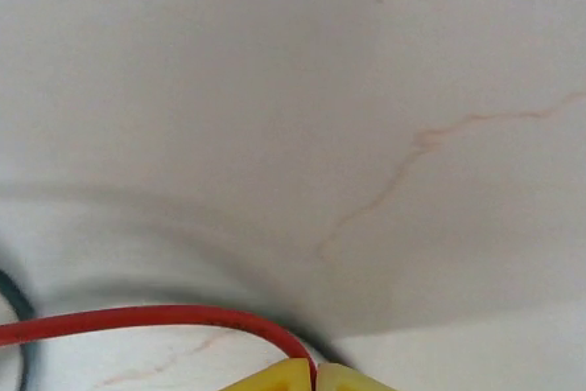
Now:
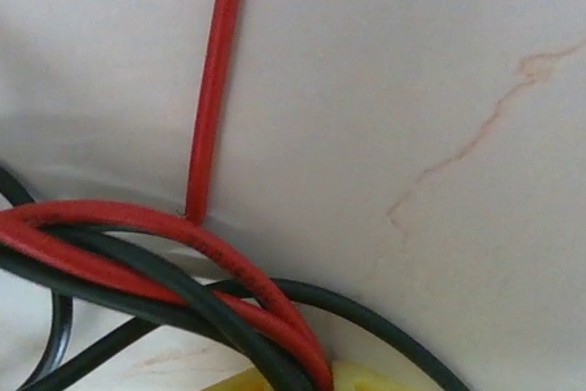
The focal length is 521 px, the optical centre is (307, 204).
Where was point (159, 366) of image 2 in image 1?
[117, 386]
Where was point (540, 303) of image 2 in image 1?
[436, 319]
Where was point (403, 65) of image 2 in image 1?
[326, 136]
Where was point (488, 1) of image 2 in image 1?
[391, 91]
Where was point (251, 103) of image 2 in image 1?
[203, 164]
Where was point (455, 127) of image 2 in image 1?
[368, 184]
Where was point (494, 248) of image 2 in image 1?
[399, 278]
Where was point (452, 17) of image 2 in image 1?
[363, 102]
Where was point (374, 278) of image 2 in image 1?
[304, 303]
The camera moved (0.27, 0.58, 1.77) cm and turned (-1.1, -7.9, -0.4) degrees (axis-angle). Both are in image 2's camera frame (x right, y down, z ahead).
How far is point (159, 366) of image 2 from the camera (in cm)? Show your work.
Match in image 1: (117, 386)
Lens distortion: small
With the camera's turn undone = (117, 386) rotated by (1.1, 7.9, 0.4) degrees = (195, 367)
Shift in x = 195 − 159 = 36 px
Pixels from centre = 195 − 307 = -112 px
Depth = (focal length × move right − pixels from centre × move ahead) / shift = (521 × 0.27 − (-112) × 1.77) / 36 = (140.67 − (-198.24)) / 36 = 338.91 / 36 = 9.4 cm
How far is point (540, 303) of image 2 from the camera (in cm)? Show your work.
Match in image 1: (436, 319)
Lens distortion: small
With the camera's turn undone = (436, 319) rotated by (1.1, 7.9, 0.4) degrees = (514, 315)
Shift in x = 514 − 540 = -26 px
Pixels from centre = 514 − 307 = 207 px
Depth = (focal length × move right − pixels from centre × move ahead) / shift = (521 × 0.27 − 207 × 1.77) / (-26) = (140.67 − 366.39) / (-26) = -225.72 / (-26) = 8.7 cm
